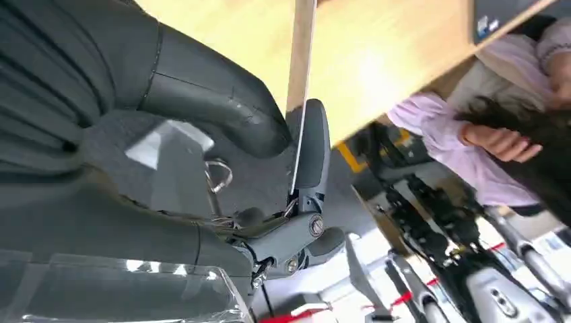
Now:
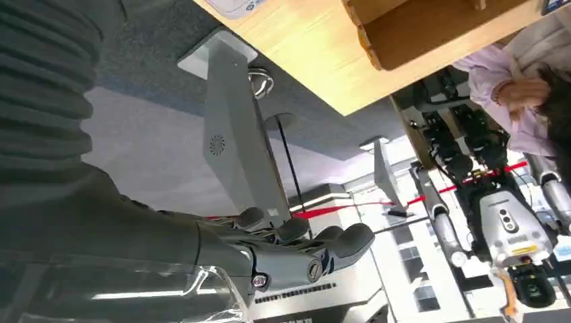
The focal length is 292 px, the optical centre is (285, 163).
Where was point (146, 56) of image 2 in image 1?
[91, 144]
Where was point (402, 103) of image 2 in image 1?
[366, 193]
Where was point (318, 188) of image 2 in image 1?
[292, 301]
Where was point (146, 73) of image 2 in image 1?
[90, 163]
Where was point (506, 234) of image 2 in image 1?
[507, 320]
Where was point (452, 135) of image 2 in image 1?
[421, 216]
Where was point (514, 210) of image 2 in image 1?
[506, 290]
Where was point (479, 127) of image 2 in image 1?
[444, 205]
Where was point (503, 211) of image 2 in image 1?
[495, 292]
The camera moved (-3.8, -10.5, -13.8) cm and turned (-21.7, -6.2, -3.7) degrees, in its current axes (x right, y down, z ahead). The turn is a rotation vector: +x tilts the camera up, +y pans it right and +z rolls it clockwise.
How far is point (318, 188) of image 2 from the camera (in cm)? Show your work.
Same point in image 1: (292, 301)
Lens distortion: small
Without the rotation = (292, 301) rotated by (21.7, 6.2, 3.7) degrees = (317, 183)
Shift in y = 183 − 188 = -5 px, too small to triangulate
Depth by eye ≈ 546.2 cm
